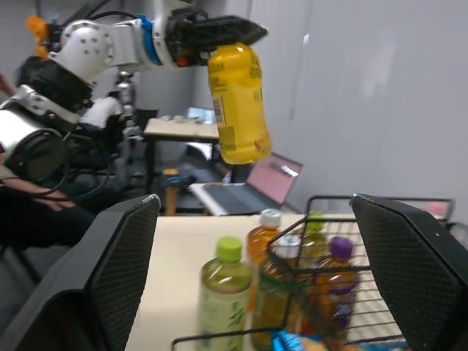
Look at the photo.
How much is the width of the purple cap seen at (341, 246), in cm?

2.6 cm

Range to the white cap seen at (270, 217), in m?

0.408 m

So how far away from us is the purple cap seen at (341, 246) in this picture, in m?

0.341 m

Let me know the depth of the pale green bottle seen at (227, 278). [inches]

12.4 in

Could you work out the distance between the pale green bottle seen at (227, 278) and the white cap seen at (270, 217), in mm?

122 mm

